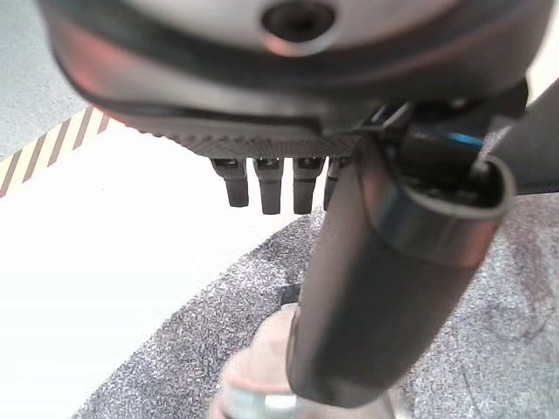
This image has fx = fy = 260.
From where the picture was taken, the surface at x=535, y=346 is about forty-six centimetres away.
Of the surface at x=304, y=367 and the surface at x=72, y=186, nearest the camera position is the surface at x=304, y=367.
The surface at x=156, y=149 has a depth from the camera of fifty-four centimetres.
